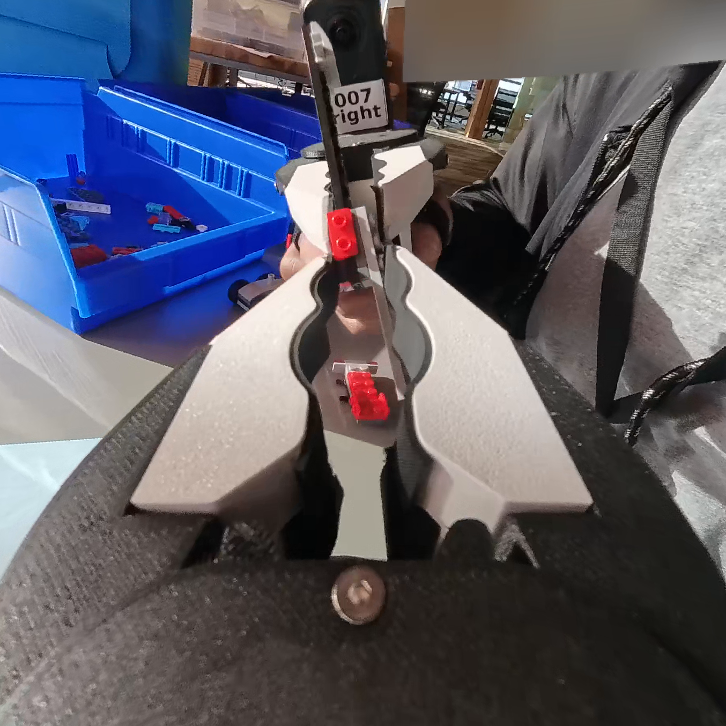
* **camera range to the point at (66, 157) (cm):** 44.7
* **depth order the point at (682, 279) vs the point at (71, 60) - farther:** point at (71, 60)
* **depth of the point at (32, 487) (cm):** 19.8
